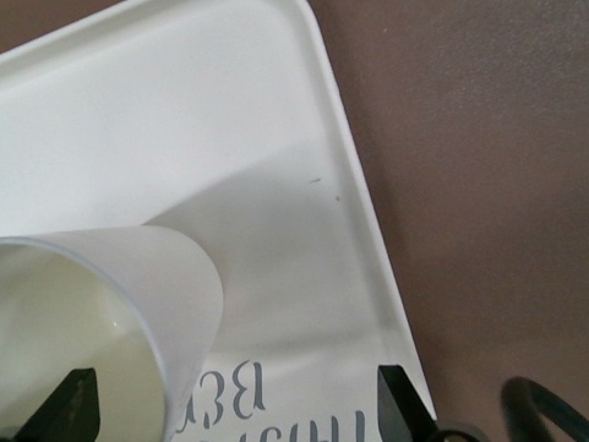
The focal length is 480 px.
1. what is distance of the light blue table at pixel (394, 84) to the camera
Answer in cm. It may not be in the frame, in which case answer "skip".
skip
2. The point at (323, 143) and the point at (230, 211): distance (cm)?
4.5
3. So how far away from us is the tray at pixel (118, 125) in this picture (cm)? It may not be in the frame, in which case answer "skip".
18.8
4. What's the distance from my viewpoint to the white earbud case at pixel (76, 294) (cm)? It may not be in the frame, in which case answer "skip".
skip
